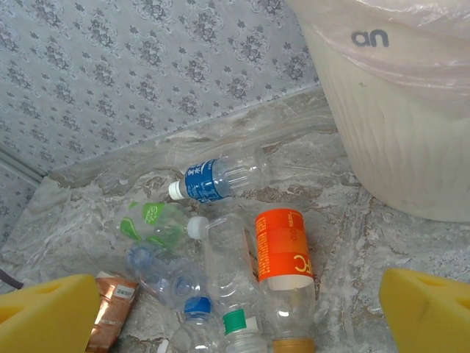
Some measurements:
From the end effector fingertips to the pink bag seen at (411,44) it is 15 centimeters.
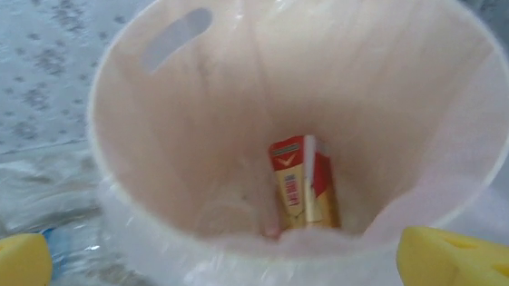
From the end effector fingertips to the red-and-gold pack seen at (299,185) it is 33 centimeters.
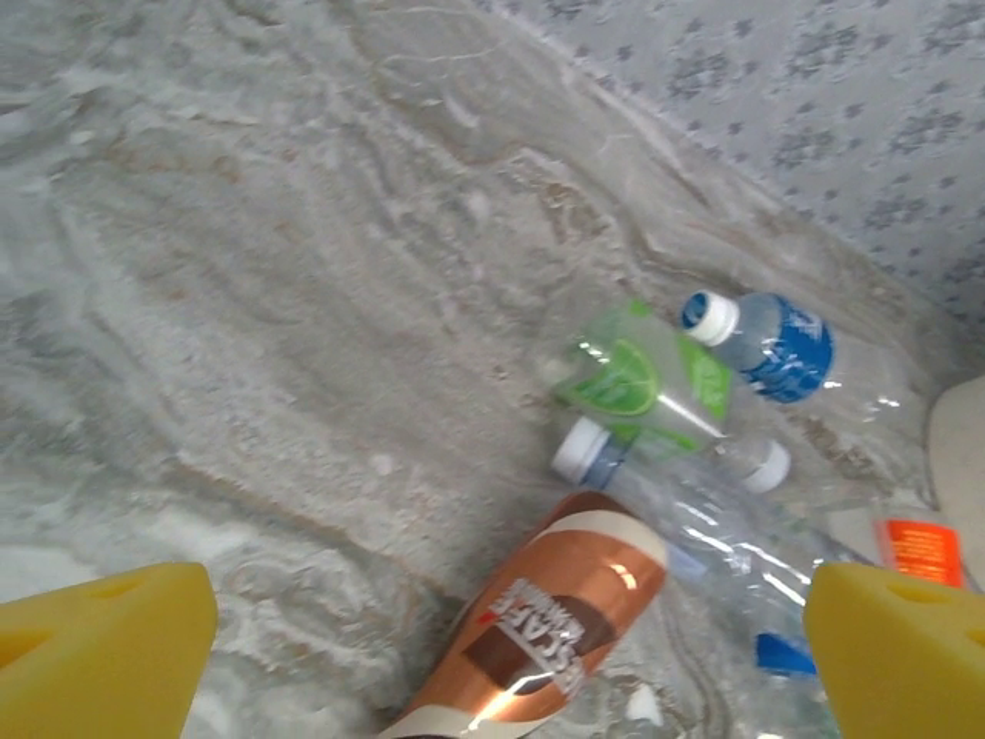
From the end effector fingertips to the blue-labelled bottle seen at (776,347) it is 32 centimeters.
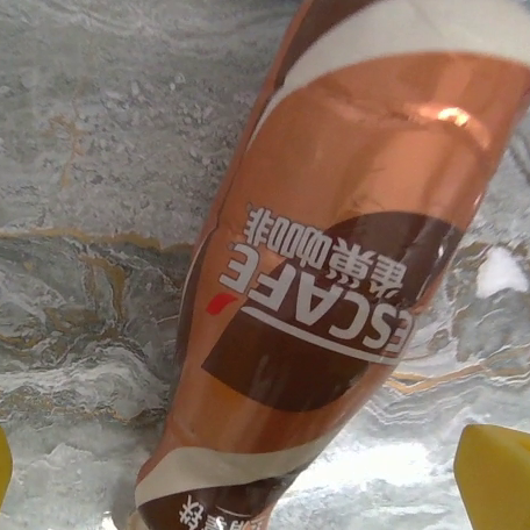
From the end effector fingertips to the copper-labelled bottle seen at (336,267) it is 4 centimeters.
